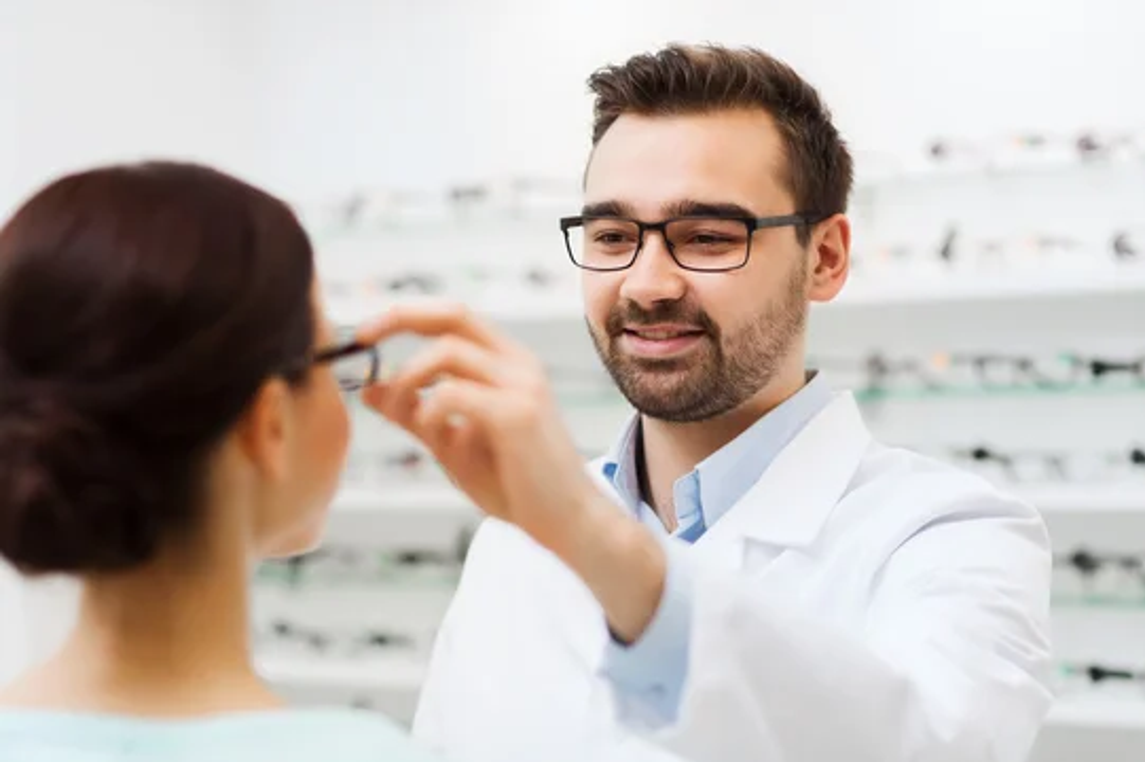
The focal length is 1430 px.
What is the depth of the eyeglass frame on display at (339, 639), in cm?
319.9
